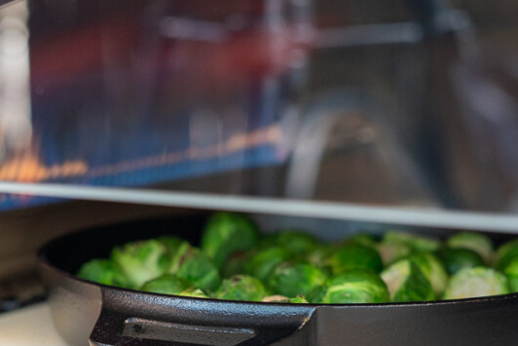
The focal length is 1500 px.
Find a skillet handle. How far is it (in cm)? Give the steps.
Location: (196, 337)
Edges: (92, 333), (310, 339)
Size in pixels = sqrt((310 - 92)^2 + (339 - 333)^2) = 218 px
Actual size ≈ 9.7 cm
Distance = focal length * actual size / size in pixels = 1500 * 9.7 / 218 = 66.7 cm
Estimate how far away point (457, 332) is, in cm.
68.3
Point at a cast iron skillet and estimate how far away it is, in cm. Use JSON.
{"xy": [314, 329], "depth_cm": 67.2}
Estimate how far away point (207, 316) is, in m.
0.674
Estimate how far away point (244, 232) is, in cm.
87.1
